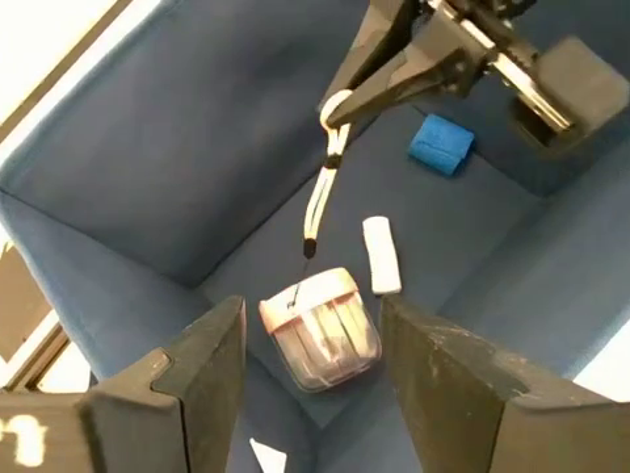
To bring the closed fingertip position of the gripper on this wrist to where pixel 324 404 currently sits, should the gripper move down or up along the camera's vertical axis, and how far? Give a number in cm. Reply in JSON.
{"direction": "down", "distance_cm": 14.0}

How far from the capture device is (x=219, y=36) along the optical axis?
0.301 m

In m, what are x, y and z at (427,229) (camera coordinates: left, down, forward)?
(-0.116, -0.007, 0.456)

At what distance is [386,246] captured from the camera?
1.445ft

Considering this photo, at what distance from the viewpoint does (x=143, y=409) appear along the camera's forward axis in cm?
4.3

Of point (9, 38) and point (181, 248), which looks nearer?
point (181, 248)

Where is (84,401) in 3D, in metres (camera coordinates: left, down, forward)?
(0.019, 0.014, 0.033)

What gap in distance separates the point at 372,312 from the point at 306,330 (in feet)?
0.337

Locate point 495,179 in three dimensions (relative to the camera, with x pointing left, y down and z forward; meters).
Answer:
(-0.191, -0.061, 0.469)

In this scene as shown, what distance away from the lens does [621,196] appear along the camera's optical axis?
27.8 cm

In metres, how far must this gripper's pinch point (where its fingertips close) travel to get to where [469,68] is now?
0.166

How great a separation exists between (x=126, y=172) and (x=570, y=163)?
0.379 metres

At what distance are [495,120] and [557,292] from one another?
238 millimetres

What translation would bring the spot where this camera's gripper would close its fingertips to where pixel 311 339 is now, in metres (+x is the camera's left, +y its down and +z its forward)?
(0.004, 0.065, 0.240)

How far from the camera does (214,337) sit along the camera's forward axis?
0.256 feet

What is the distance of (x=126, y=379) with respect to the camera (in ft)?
0.204

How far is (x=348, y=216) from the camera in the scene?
1.535ft

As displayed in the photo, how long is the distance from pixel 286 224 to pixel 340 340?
0.164 metres

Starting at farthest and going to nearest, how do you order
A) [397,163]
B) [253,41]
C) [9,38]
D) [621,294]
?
[9,38]
[397,163]
[253,41]
[621,294]

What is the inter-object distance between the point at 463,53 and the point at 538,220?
0.243m

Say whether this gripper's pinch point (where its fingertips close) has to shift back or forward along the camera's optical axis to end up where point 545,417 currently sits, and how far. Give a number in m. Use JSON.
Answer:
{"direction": "back", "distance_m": 0.057}

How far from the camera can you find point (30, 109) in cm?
163.2

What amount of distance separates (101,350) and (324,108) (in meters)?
0.168

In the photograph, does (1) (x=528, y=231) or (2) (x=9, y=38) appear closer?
(1) (x=528, y=231)

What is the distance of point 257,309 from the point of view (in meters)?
0.441

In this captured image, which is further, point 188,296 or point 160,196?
point 188,296

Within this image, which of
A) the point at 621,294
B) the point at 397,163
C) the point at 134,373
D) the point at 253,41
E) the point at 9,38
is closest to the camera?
the point at 134,373
